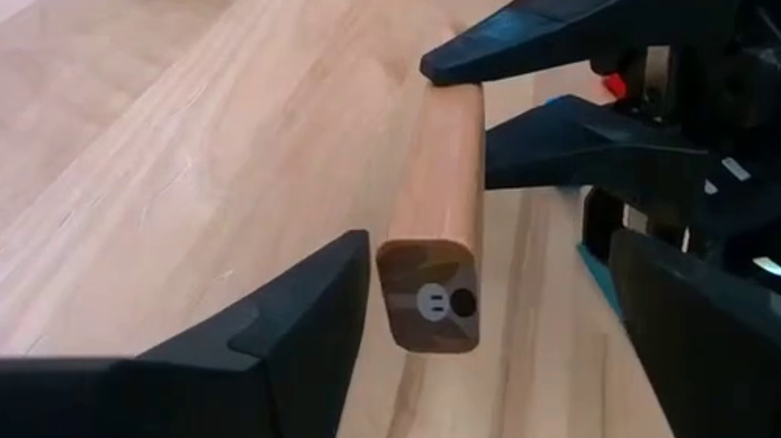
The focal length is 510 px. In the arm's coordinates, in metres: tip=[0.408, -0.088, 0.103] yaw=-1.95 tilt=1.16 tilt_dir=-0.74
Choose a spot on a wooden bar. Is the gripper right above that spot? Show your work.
Wooden bar: at (439, 215)
Going straight down, the gripper lands at: (274, 378)
Gap right in the picture ~ -0.023 m, ignoring height (the point only appears right of the landing spot because of the viewpoint)
Gap up in the picture ~ -0.005 m, ignoring height (the point only appears above the landing spot because of the viewpoint)
Picture right, in the arm's axes = (cos(yaw), sin(yaw)) = (cos(-1.95), sin(-1.95)) = (-0.370, -0.929)
Picture up, in the arm's axes = (-sin(yaw), cos(yaw)) = (0.929, -0.370)
Move = gap right * picture right + gap up * picture up = -0.023 * (-0.370, -0.929) + (-0.005) * (0.929, -0.370) = (0.004, 0.023) m
Goal = tip + move = (0.408, -0.088) + (0.004, 0.023) = (0.412, -0.065) m
Distance to move = sqrt(0.004**2 + 0.023**2) = 0.023 m
Lined up (within 0.02 m)? 0.023 >= 0.02, so no
